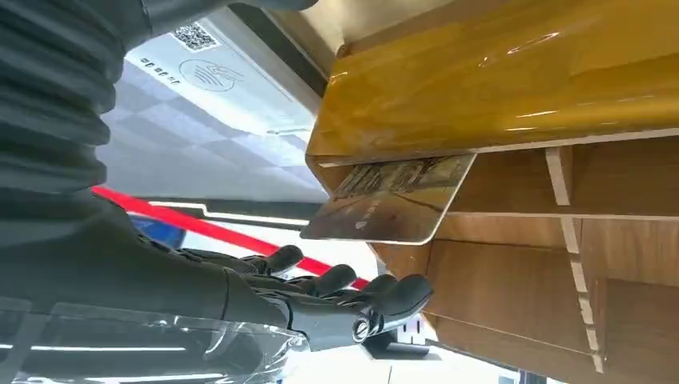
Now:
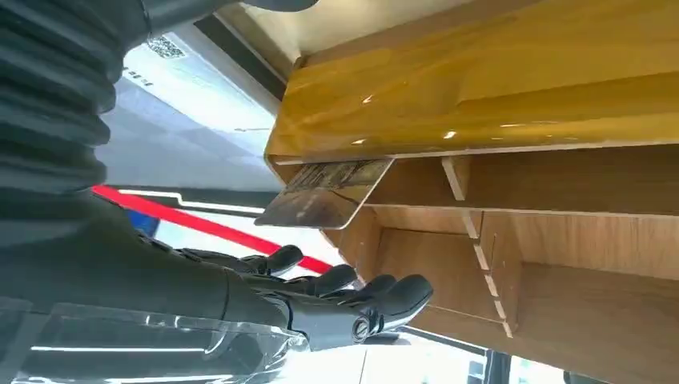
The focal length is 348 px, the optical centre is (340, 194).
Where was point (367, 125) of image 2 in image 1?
[439, 113]
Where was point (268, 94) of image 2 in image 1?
[307, 87]
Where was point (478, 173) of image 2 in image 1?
[588, 170]
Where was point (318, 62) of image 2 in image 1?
[367, 47]
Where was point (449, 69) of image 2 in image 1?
[550, 37]
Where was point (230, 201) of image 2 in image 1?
[253, 211]
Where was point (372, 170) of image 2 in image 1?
[449, 169]
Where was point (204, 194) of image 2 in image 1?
[228, 205]
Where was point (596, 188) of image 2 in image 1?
out of view
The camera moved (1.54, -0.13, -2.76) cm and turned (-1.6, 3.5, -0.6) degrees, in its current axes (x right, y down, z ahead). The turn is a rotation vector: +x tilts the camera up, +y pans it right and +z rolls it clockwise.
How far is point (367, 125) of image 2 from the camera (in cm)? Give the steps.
Same point in image 1: (439, 113)
Lens distortion: small
Without the rotation = (439, 113) rotated by (1.6, -3.5, 0.6) degrees = (418, 105)
Parallax in x = 418 - 367 = 51 px
Pixels from centre = 418 - 340 = 78 px
Depth = (focal length * move right - pixels from centre * move ahead) / parallax = (348 * 1.54 - 78 * (-2.76)) / 51 = (535.92 - (-215.28)) / 51 = 751.2 / 51 = 14.7 cm
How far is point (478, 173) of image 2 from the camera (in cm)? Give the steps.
Same point in image 1: (588, 170)
Lens distortion: small
Without the rotation = (588, 170) rotated by (1.6, -3.5, 0.6) degrees = (558, 164)
Parallax in x = 558 - 478 = 80 px
Pixels from centre = 558 - 340 = 218 px
Depth = (focal length * move right - pixels from centre * move ahead) / parallax = (348 * 1.54 - 218 * (-2.76)) / 80 = (535.92 - (-601.68)) / 80 = 1137.6 / 80 = 14.2 cm
